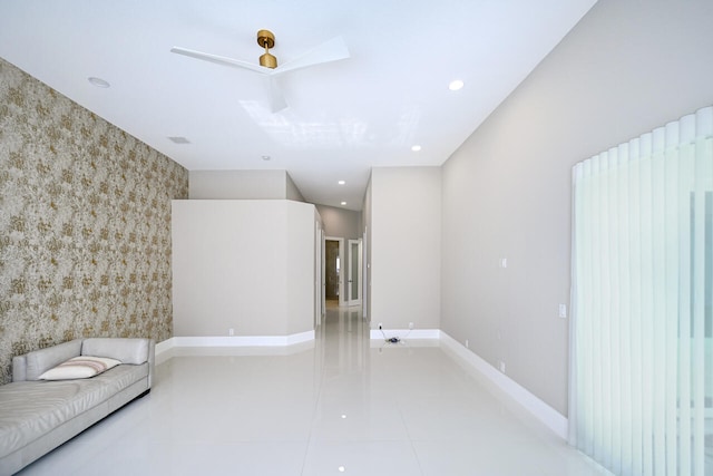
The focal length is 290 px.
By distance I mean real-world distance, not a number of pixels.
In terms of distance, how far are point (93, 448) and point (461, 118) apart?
481 centimetres

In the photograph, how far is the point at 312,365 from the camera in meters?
4.20

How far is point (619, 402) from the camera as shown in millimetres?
1858

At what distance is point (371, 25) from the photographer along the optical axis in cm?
215

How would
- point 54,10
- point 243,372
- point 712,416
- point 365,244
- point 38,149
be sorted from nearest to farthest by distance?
point 712,416
point 54,10
point 38,149
point 243,372
point 365,244

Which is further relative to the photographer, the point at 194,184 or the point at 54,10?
the point at 194,184

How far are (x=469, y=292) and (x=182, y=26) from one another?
14.0 ft

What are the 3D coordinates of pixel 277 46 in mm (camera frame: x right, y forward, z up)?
(-630, 2357, 1537)

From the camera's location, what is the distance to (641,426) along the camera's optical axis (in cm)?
173

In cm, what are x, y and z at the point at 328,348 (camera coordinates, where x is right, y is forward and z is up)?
(-49, 502, -188)

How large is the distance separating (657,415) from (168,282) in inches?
232

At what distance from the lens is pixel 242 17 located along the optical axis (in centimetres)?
207

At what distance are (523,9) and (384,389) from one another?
3.68 m

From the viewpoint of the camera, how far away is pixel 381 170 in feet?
18.3

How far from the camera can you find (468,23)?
2.14 m

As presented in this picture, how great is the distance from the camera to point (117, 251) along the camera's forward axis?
3836mm

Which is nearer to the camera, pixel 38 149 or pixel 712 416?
pixel 712 416

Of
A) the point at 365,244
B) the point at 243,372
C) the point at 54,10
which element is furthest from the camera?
the point at 365,244

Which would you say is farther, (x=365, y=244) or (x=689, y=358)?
(x=365, y=244)

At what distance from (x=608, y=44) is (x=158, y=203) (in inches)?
222

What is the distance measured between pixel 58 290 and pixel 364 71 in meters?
3.72

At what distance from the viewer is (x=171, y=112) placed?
343 cm

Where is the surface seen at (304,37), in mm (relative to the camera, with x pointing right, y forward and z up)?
(-400, 2268, 1547)
